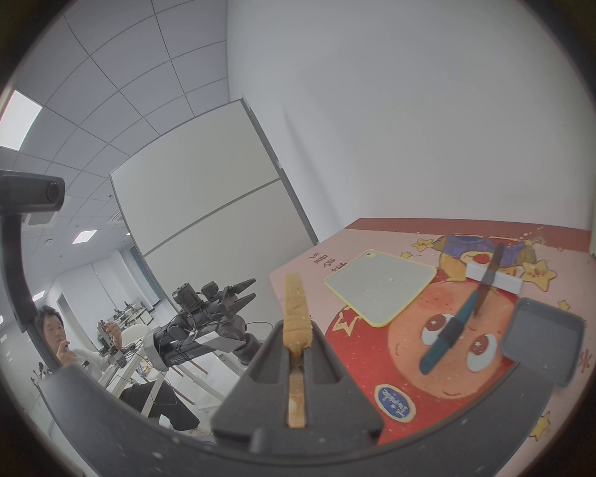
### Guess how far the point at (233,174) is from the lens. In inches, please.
Maybe 31.9 inches.

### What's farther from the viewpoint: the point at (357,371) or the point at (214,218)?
Farther: the point at (214,218)

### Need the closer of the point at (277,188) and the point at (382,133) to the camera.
That would be the point at (382,133).

